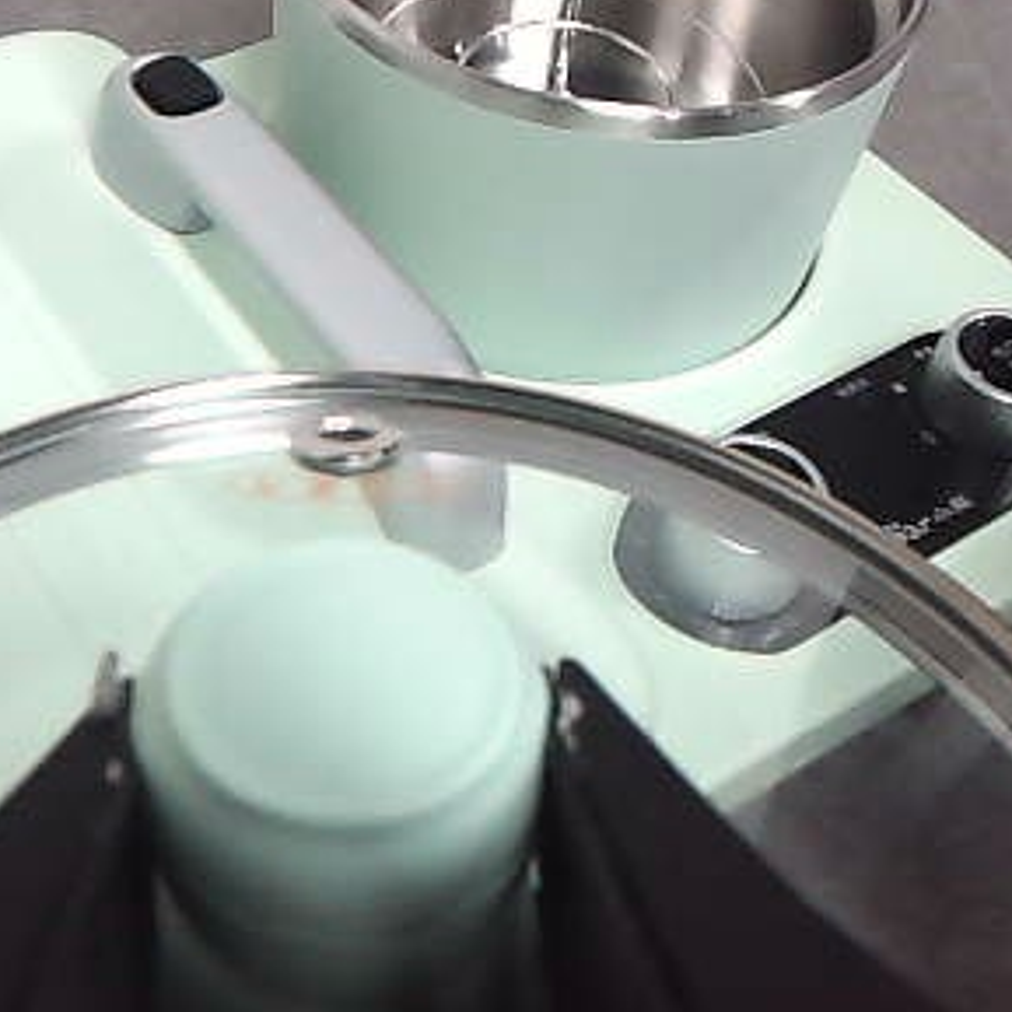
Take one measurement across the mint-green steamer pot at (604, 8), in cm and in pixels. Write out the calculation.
Physical size ~ 13.9 cm
Edges: (275, 9), (869, 130)
Apparent size = sqrt((869 - 275)**2 + (130 - 9)**2) = 606 px
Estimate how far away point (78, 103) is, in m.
0.41
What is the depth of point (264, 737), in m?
0.11
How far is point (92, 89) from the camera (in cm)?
41.0
